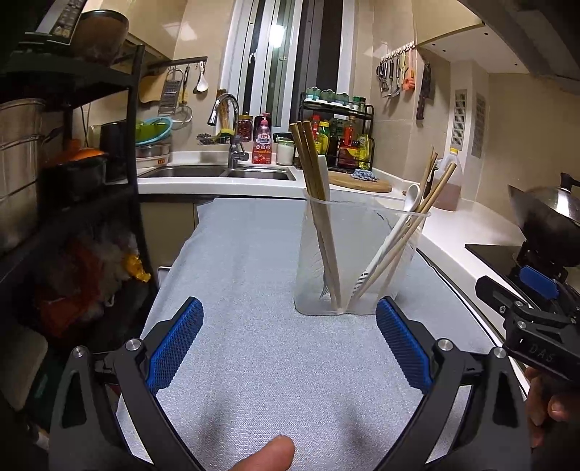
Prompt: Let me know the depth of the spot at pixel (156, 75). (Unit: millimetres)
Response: 881 mm

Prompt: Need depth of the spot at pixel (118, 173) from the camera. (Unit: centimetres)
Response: 63.8 cm

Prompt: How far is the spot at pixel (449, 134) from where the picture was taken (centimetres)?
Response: 74.5 cm

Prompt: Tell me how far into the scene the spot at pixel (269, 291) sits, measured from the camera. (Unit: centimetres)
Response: 31.5 cm

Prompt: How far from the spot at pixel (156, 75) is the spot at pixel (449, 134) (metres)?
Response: 1.596 m

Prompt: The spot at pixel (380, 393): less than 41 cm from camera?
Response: yes

